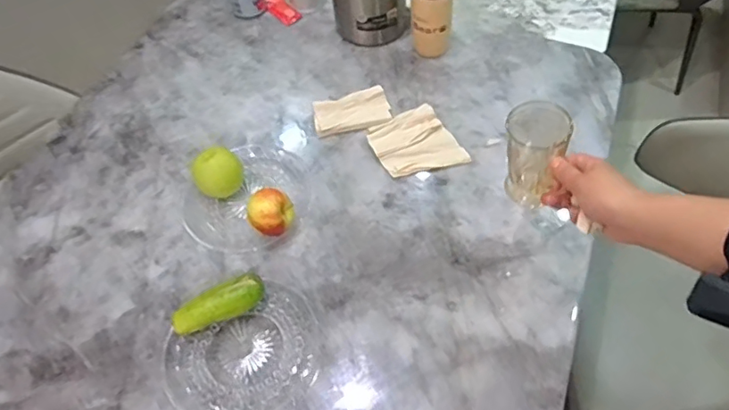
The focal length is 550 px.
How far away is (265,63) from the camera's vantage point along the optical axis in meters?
1.079

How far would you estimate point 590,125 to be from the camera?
3.019 feet

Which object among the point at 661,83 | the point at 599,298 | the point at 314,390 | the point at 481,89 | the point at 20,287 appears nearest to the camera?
the point at 314,390

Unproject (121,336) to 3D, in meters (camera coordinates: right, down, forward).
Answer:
(-0.320, 0.176, 0.789)

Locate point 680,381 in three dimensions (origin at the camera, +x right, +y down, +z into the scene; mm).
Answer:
(607, 339, 990)

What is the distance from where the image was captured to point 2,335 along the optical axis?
80.3cm

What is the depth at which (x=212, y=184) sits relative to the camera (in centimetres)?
85.4

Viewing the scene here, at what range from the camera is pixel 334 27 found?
1.106 m

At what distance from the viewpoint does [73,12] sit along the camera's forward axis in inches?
77.20

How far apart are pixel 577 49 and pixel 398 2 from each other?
36.2 cm

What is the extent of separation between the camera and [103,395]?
745mm

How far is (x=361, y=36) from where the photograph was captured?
1072 mm

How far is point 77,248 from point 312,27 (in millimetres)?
585

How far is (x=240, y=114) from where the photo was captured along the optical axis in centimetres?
99.9

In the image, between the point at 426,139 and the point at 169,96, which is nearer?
the point at 426,139

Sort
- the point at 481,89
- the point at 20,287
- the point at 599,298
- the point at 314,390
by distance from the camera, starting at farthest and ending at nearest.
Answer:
the point at 599,298
the point at 481,89
the point at 20,287
the point at 314,390

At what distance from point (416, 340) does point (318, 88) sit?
1.679 ft

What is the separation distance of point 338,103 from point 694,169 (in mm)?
759

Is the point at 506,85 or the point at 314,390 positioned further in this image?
the point at 506,85

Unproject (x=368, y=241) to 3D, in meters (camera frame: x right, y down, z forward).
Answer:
(0.011, 0.054, 0.831)

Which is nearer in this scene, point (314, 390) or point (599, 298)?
point (314, 390)

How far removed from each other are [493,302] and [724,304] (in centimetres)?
36.6

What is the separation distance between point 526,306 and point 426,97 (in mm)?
433
